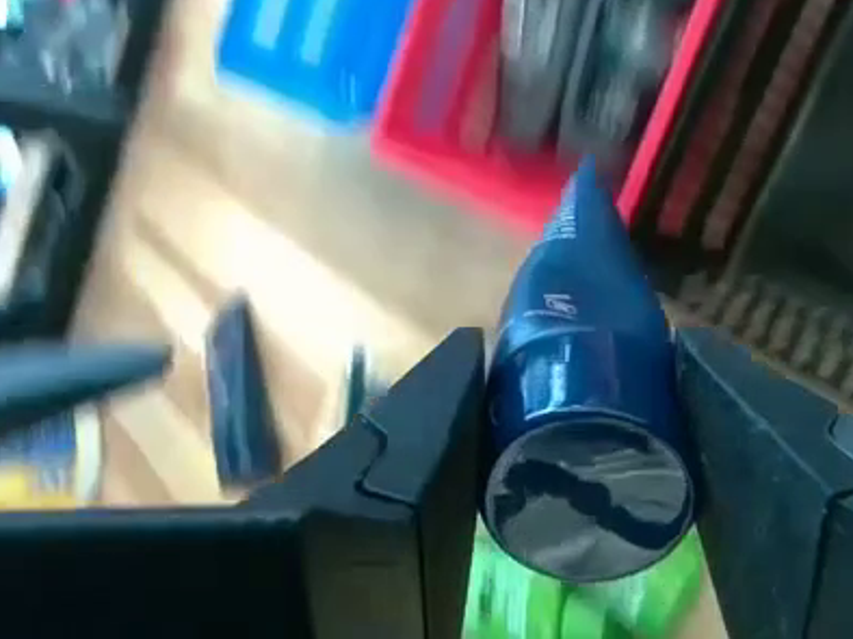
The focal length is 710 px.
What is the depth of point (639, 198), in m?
0.20
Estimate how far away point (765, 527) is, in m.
0.07
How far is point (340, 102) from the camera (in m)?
0.29
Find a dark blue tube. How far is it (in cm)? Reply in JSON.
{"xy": [592, 486], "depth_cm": 8.5}
